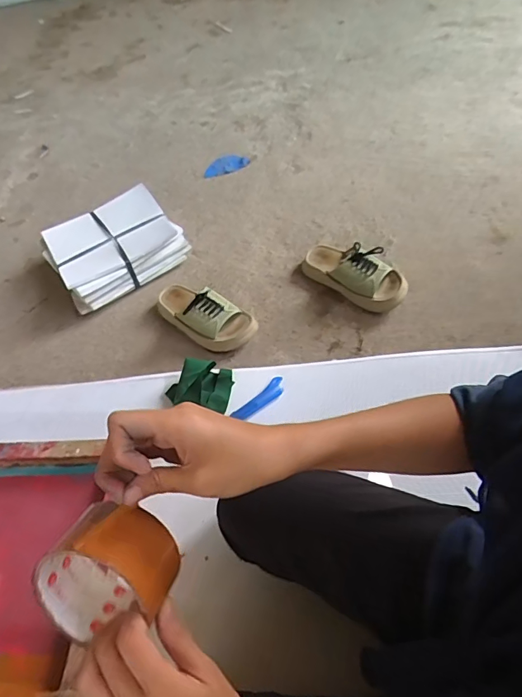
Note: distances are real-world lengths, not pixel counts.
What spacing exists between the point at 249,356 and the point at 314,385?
0.169 m

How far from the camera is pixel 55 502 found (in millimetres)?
720

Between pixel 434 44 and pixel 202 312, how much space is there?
1775 mm

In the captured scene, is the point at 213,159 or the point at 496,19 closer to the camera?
the point at 213,159

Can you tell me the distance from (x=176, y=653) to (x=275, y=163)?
123.3 cm

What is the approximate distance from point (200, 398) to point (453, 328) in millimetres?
516

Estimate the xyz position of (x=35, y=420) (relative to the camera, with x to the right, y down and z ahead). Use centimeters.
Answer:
(-41.8, 13.4, 82.7)

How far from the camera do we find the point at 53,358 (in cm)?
96.6

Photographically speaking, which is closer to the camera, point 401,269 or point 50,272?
point 401,269

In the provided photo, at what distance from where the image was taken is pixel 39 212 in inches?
50.73

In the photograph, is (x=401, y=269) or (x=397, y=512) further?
(x=401, y=269)

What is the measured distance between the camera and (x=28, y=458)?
2.434ft

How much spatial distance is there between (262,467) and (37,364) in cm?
83.8

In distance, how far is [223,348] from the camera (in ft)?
2.940

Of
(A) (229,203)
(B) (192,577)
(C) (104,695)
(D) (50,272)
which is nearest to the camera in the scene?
(C) (104,695)

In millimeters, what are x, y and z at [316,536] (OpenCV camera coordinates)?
(63, 216, 514)

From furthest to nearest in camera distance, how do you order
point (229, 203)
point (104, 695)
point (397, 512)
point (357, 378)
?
point (229, 203), point (357, 378), point (397, 512), point (104, 695)

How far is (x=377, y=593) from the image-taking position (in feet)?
1.607

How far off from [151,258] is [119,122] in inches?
29.71

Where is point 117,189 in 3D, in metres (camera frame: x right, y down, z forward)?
(-0.409, -0.452, 1.274)

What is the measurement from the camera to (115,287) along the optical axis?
3.288ft

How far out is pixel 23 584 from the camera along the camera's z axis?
665 millimetres

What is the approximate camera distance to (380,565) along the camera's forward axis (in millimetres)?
494
